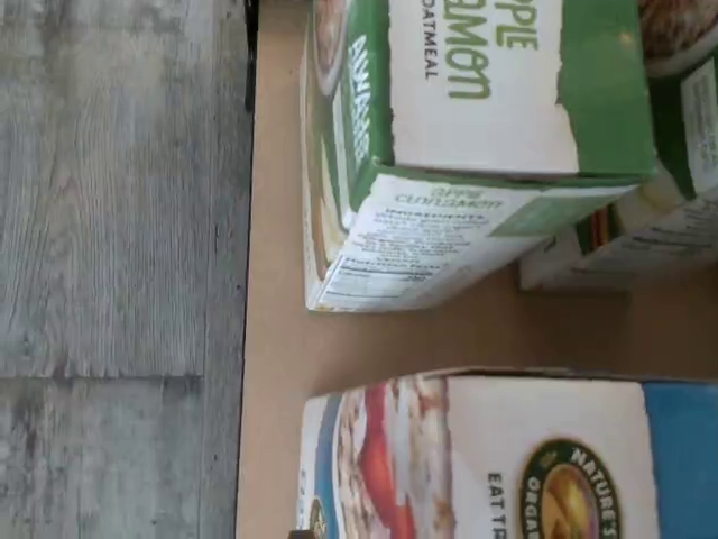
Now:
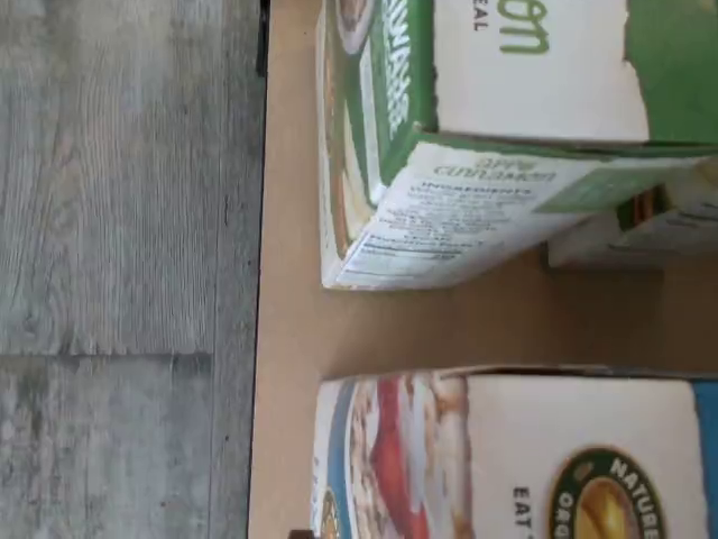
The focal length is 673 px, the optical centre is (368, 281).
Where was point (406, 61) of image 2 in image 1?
[367, 104]
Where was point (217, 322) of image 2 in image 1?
[206, 346]
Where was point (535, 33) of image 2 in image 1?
[479, 80]
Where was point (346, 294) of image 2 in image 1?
[329, 316]
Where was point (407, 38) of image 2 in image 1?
[368, 85]
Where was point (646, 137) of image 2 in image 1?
[577, 169]
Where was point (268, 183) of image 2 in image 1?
[255, 212]
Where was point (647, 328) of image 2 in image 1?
[616, 347]
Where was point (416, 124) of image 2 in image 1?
[375, 158]
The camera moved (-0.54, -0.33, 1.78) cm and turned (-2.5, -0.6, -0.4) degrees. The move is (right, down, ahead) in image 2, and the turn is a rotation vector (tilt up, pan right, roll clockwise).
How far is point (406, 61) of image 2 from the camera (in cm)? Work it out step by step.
Same point in image 1: (367, 104)
Lens distortion: small
Corrected for the turn = (367, 104) rotated by (2.5, 0.6, 0.4) degrees = (375, 72)
Shift in x = 375 − 406 = -31 px
Pixels from centre = 375 − 368 = 7 px
Depth = (focal length × move right − pixels from centre × move ahead) ÷ shift = (673 × (-0.54) − 7 × 1.78) ÷ (-31) = (-363.42 − 12.46) ÷ (-31) = -375.88 ÷ (-31) = 12.1 cm
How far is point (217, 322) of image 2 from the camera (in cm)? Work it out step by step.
Same point in image 1: (206, 346)
Lens distortion: small
Corrected for the turn = (206, 346) rotated by (2.5, 0.6, 0.4) degrees = (214, 315)
Shift in y = 315 − 322 = -7 px, too small to triangulate
Depth by eye ≈ 38.8 cm
